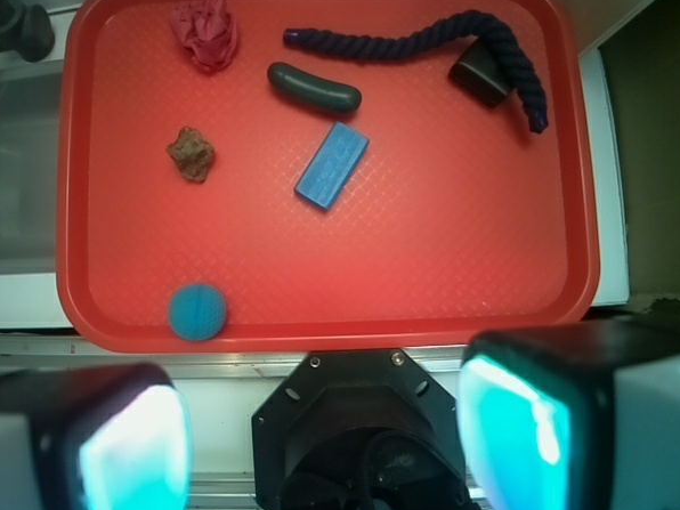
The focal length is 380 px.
Q: I'd like the distance from the camera to point (559, 294). Use centimeters. Leave out the unit.
A: 29.5
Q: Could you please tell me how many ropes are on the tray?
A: Just one
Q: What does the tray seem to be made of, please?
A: It seems to be made of plastic.
Q: I'd like to know the distance between point (559, 294) and the whole tray at (574, 202). Use centimeters. Leave out the unit.
A: 7.4
Q: How far does point (197, 397) lie from the point of view of this shot? Use centimeters. Leave out the unit.
A: 27.7
Q: what depth is the whole tray at (574, 202) at
Use centimeters. Leave out the unit.
A: 29.4
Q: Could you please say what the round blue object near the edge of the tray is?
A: A blue ball
